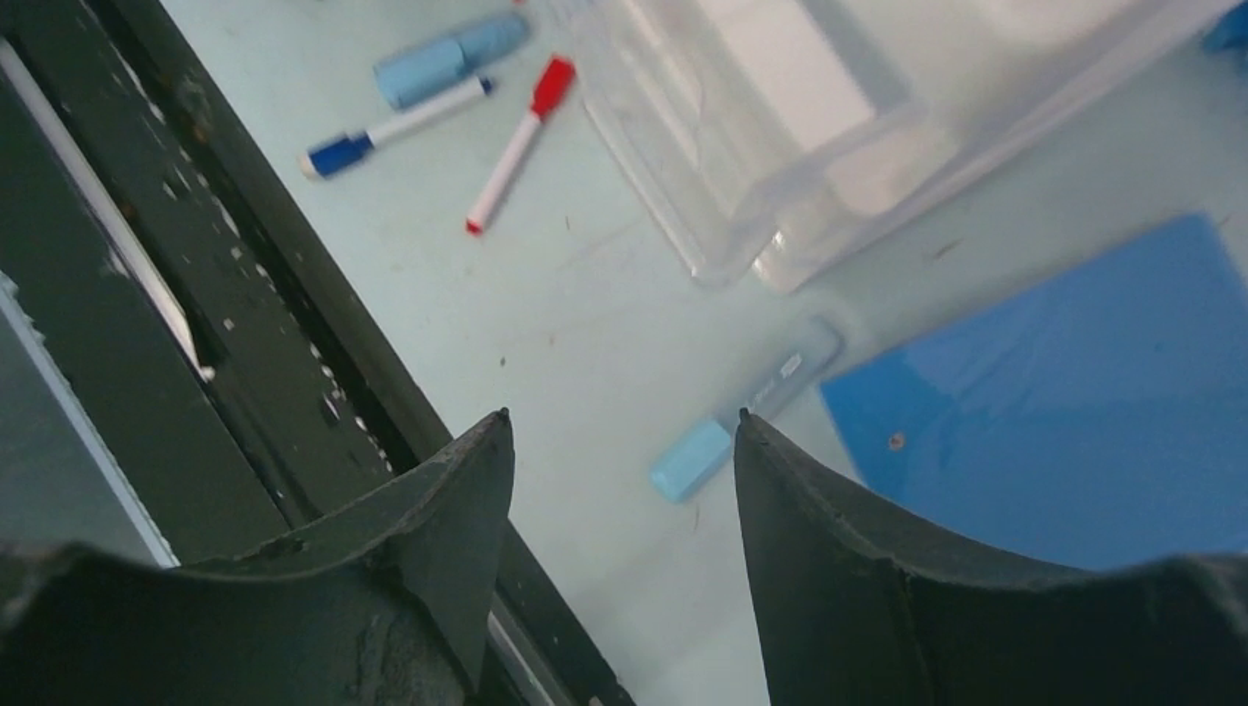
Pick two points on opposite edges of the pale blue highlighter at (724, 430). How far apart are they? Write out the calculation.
Real size ≈ 12.1 cm
Opposite edges: (659, 491), (834, 330)
Apparent size = √((834 - 659)² + (491 - 330)²) = 238 px
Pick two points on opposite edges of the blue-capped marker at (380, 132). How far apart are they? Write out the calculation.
Real size ≈ 11.1 cm
Opposite edges: (304, 171), (488, 79)
Apparent size = √((488 - 304)² + (171 - 79)²) = 206 px
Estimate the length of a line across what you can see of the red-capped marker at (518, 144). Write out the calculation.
Real size ≈ 10.6 cm
Opposite edges: (468, 230), (568, 60)
Apparent size = √((568 - 468)² + (230 - 60)²) = 197 px
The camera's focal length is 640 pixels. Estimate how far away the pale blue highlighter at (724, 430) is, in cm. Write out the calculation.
Depth = focal length × real size / apparent size = 640 × 12.1 / 238 = 32.5 cm
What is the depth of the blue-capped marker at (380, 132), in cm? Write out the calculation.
Depth = focal length × real size / apparent size = 640 × 11.1 / 206 = 34.5 cm
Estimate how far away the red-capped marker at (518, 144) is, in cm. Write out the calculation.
Depth = focal length × real size / apparent size = 640 × 10.6 / 197 = 34.4 cm
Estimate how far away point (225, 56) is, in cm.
35.4
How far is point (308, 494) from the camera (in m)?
0.327
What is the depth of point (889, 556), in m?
0.070
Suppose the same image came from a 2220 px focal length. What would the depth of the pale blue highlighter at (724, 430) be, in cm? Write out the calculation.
Depth = focal length × real size / apparent size = 2220 × 12.1 / 238 = 112.9 cm
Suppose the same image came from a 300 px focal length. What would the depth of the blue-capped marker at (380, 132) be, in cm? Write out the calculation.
Depth = focal length × real size / apparent size = 300 × 11.1 / 206 = 16.2 cm
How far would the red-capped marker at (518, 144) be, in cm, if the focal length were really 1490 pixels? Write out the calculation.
Depth = focal length × real size / apparent size = 1490 × 10.6 / 197 = 80.2 cm
